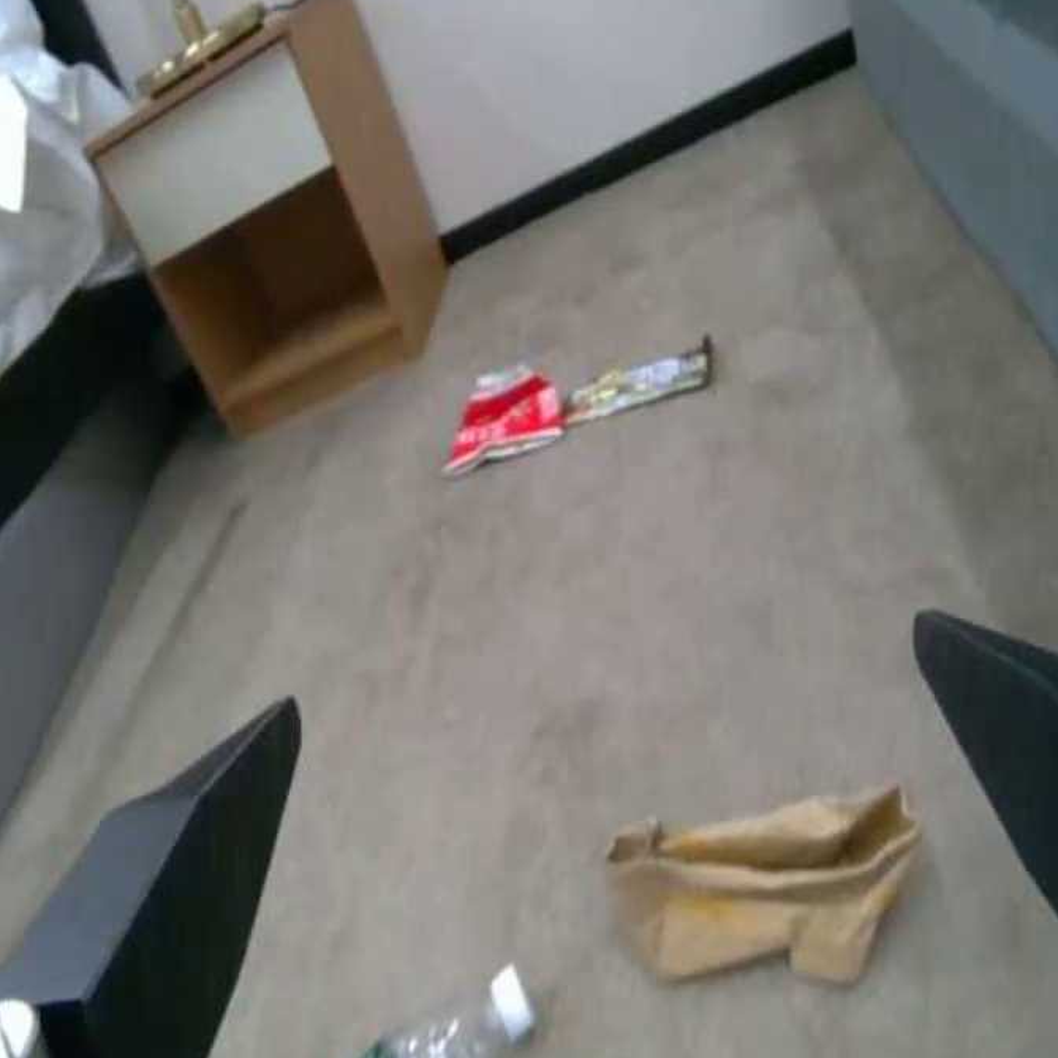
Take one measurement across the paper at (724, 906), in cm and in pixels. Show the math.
True size ≈ 16.6 cm
Opposite edges: (624, 922), (905, 878)
Apparent size = √((905 − 624)² + (922 − 878)²) = 284 px
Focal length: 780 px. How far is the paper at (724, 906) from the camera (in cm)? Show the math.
Distance from the camera = focal length × true size / apparent size = 780 × 16.6 / 284 = 45.6 cm
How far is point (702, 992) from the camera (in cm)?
47.6
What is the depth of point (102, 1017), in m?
0.075
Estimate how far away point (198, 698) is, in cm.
93.3
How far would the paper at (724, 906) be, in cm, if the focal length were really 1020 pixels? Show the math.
Distance from the camera = focal length × true size / apparent size = 1020 × 16.6 / 284 = 59.6 cm
